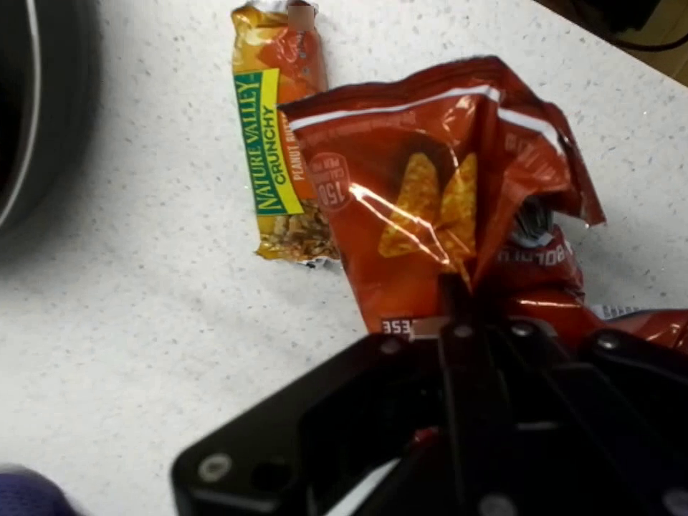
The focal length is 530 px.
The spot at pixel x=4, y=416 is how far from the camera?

About 370 millimeters

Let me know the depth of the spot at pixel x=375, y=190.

About 152 millimeters

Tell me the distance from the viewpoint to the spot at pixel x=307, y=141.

About 154 millimeters

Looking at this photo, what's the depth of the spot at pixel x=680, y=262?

About 248 millimeters

